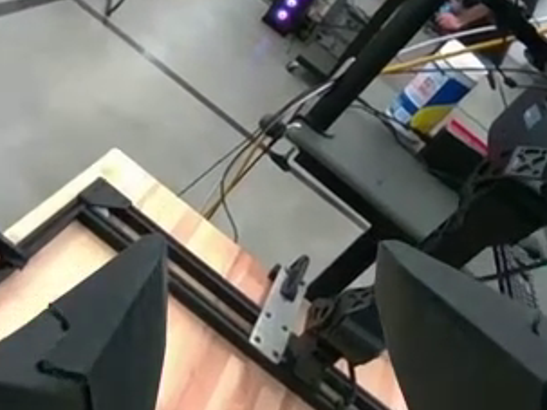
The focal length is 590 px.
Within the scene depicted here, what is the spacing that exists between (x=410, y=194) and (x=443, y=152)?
0.696 ft

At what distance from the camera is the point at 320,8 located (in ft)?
13.68

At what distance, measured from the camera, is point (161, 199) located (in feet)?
2.86

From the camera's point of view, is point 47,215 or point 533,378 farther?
point 47,215

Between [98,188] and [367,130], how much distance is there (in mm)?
589

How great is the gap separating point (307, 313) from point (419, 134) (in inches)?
22.46

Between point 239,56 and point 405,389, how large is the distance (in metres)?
3.50

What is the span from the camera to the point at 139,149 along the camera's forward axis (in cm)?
231.3

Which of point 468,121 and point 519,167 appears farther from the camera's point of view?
point 468,121

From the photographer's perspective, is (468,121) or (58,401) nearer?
(58,401)

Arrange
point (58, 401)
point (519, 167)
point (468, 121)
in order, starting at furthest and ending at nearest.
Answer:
point (468, 121) → point (519, 167) → point (58, 401)

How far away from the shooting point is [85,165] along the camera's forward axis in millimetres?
2063

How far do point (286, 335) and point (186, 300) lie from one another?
5.77 inches

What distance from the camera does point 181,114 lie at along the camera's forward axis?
2.67 metres

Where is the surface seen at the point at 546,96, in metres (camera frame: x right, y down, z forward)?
(0.508, -0.205, 1.124)

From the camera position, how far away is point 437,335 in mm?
86

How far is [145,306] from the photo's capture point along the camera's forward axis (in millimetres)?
83

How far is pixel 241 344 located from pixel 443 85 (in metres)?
0.73

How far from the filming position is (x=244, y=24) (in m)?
3.85

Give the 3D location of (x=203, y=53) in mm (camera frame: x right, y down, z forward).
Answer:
(-398, -850, 3210)

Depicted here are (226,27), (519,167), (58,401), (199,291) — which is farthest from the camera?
(226,27)

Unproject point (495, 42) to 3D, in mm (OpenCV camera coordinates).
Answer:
(422, -312, 1131)

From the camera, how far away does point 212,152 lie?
8.514 feet
